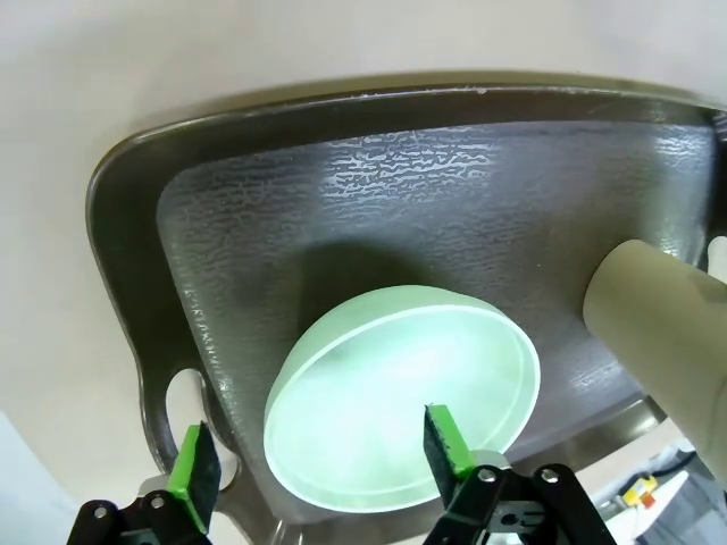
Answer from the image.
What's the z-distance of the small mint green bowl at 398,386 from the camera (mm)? approximately 186 mm
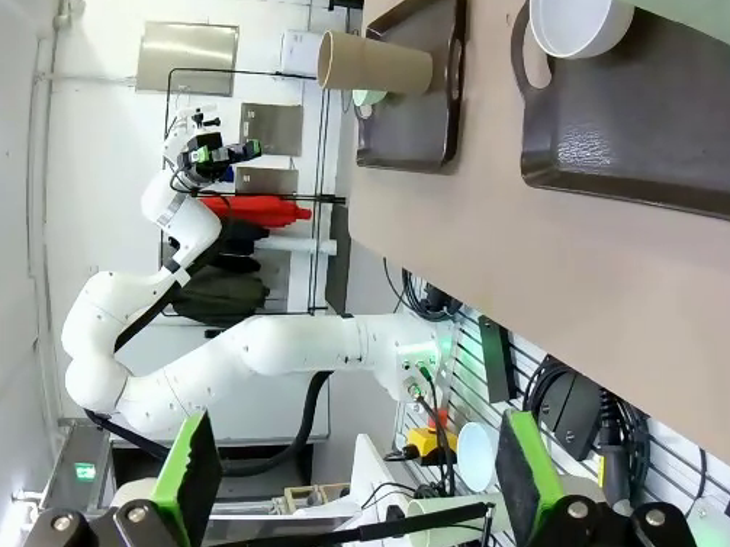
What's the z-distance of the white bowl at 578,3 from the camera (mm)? approximately 404 mm
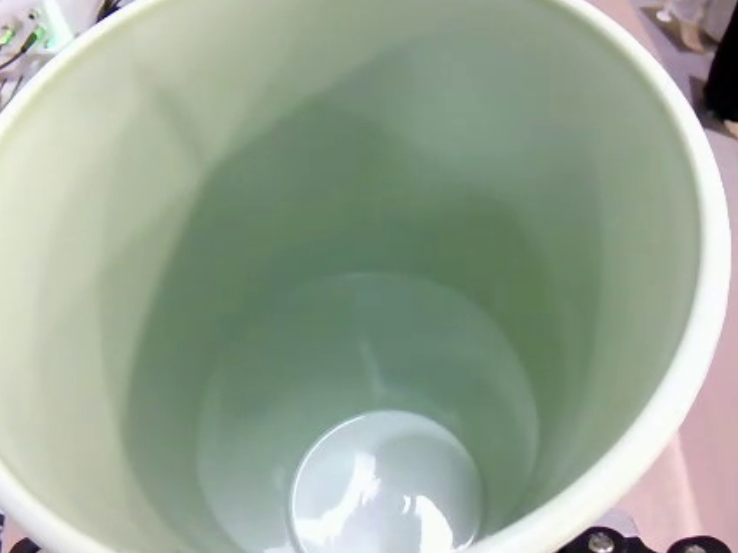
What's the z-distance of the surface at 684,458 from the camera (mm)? approximately 396 mm
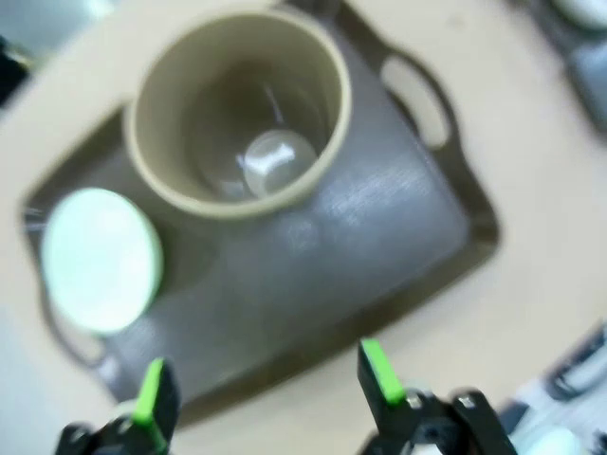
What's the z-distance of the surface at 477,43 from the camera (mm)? approximately 264 mm
